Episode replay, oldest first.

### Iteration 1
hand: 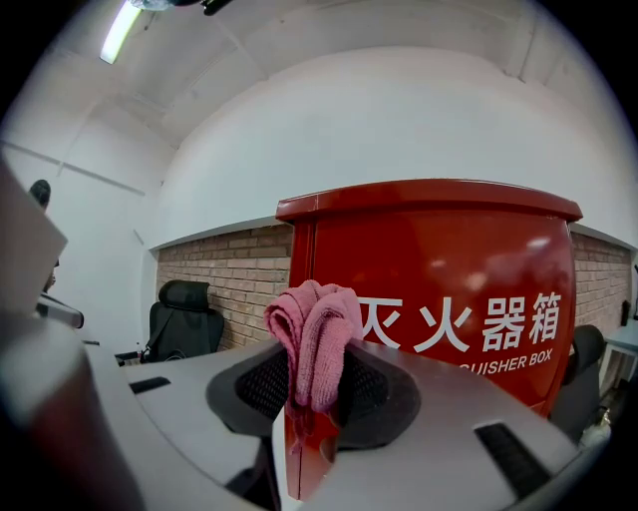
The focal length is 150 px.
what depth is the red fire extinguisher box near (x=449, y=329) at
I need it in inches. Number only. 3.5
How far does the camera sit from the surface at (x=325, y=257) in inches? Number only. 5.5
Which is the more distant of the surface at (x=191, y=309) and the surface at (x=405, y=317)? surface at (x=191, y=309)
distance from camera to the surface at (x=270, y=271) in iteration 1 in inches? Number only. 27.5
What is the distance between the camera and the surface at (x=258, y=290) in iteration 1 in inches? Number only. 28.0

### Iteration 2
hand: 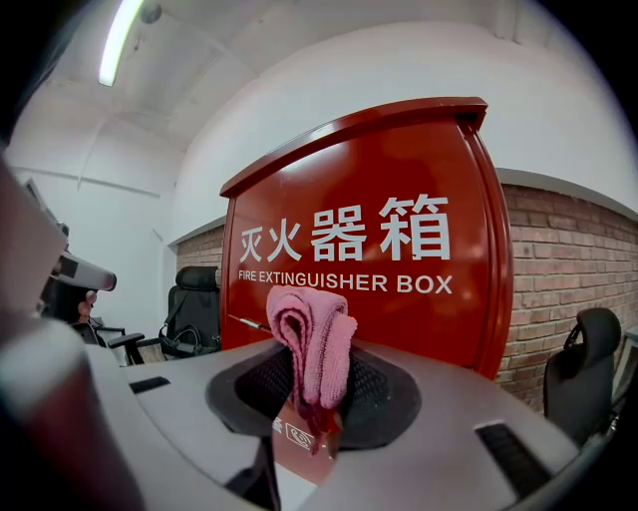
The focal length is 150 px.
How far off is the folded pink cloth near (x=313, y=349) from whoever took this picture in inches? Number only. 2.9

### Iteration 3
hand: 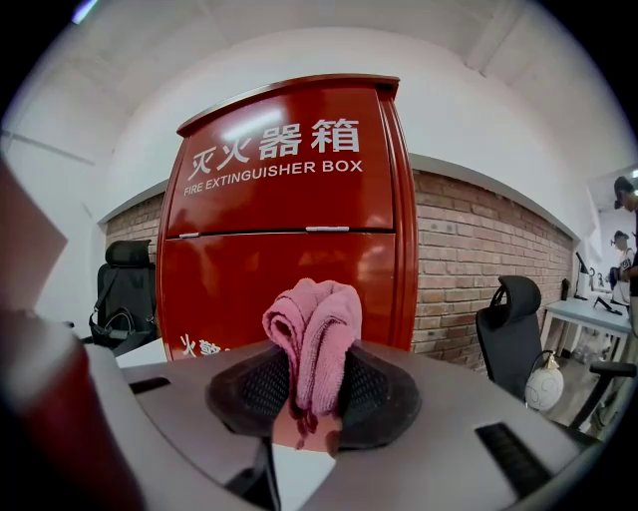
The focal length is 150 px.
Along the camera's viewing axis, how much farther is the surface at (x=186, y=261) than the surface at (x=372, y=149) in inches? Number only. 1.2
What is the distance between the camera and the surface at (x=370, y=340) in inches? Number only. 4.8
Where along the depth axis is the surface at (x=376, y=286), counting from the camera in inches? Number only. 4.8
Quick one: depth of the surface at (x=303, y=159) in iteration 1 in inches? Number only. 20.5
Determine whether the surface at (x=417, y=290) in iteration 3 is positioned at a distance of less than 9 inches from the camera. Yes.
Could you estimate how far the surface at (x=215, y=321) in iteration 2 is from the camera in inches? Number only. 30.6
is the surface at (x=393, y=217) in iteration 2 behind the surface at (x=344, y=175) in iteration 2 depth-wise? No.
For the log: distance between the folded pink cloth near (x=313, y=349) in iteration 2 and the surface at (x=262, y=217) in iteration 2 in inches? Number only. 6.0
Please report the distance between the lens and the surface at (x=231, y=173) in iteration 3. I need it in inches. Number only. 5.6
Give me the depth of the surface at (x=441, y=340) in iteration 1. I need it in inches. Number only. 3.5
